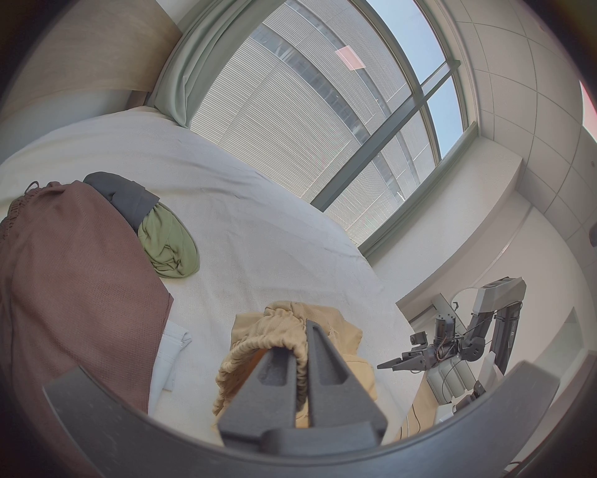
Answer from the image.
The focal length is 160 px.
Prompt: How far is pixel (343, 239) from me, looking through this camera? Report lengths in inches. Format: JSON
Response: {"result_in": 51.5}

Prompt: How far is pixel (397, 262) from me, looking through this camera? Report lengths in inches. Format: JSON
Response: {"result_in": 73.0}

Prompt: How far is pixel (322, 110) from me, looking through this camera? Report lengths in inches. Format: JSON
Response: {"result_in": 41.1}

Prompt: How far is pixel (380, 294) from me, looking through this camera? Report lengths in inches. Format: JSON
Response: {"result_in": 36.0}

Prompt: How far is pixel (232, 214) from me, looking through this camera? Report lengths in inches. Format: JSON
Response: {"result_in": 18.1}

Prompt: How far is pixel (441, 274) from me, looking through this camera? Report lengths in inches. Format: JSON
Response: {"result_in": 68.7}

